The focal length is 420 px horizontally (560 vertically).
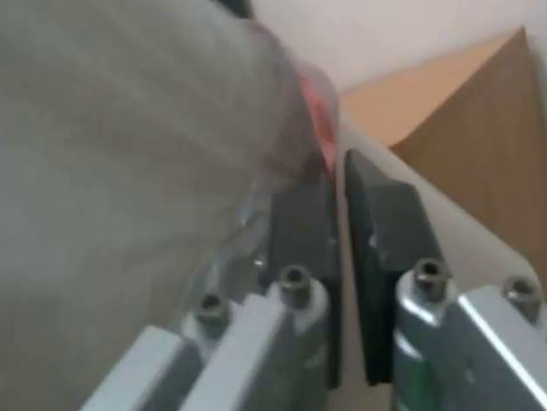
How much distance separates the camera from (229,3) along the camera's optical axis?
0.786 meters

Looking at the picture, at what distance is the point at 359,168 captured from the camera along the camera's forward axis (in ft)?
0.407

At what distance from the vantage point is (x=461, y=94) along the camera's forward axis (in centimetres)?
36.7

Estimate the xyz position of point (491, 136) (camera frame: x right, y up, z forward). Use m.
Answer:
(0.219, 0.052, 0.402)

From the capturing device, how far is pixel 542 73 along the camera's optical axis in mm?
493

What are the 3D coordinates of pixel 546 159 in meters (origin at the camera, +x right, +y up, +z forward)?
(0.344, 0.043, 0.501)

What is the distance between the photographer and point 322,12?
69.1 cm

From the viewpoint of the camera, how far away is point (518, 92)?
0.454m

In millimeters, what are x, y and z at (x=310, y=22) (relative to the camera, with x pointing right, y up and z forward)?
(66, 240, 716)

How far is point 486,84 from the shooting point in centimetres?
40.1

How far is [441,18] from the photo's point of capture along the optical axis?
1.827ft

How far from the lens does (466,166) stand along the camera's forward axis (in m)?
0.368
